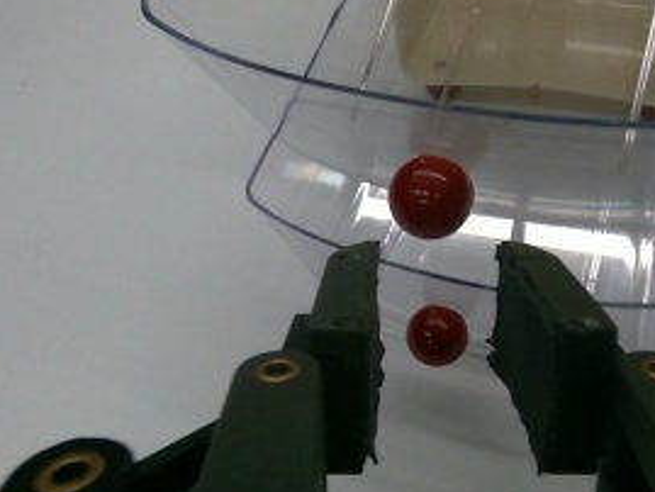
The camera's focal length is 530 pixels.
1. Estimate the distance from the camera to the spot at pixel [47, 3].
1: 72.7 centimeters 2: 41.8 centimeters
2
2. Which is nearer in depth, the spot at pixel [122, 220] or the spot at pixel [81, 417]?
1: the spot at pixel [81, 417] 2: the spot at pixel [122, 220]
1
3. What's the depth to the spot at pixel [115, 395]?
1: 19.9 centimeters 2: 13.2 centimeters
1
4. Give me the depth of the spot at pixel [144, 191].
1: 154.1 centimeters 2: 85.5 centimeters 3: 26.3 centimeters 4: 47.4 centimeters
3
